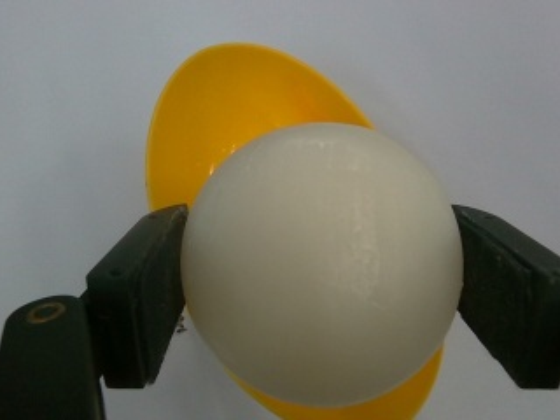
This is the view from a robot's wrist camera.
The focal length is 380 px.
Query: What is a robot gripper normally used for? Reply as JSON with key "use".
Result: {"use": "grasping and moving objects"}
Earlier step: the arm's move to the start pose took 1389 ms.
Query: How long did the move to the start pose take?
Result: 1389 ms
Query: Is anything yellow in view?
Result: Yes, there is a shiny yellow-orange object with a curved edge.
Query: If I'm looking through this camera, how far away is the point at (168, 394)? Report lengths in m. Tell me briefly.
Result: Roughly 0.160 metres.
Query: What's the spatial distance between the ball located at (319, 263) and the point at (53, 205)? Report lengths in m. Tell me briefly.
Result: My estimate is 0.155 metres.
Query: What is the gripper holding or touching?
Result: The gripper is holding a white ball between its black fingers.
